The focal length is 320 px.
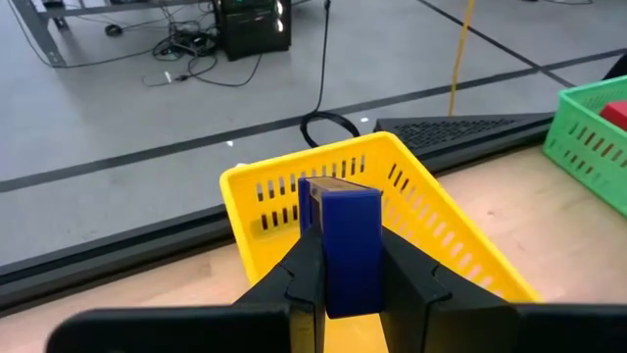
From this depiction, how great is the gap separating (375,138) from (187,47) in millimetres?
2227

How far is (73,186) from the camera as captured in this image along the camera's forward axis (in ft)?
4.256

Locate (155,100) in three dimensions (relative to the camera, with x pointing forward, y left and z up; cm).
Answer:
(173.3, 88.3, 43.5)

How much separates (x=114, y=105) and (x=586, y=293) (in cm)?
200.3

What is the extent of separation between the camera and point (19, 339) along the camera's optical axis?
0.548 feet

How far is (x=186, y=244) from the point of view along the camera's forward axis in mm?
197

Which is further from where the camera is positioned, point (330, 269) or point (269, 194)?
point (269, 194)

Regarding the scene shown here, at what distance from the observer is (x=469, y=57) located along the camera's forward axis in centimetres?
230.6

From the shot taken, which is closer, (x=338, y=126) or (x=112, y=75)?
(x=338, y=126)

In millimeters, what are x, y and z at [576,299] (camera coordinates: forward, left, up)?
(198, -164, -75)

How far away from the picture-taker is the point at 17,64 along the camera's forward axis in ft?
6.334

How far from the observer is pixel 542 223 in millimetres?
237

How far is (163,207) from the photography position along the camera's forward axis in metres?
1.247

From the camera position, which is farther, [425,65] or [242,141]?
[425,65]

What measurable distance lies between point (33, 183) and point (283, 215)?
1.582 metres

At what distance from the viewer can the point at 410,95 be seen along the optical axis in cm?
191.2

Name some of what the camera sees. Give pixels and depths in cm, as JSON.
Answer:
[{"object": "small blue block", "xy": [351, 243], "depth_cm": 8.4}]

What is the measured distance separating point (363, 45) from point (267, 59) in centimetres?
74.3
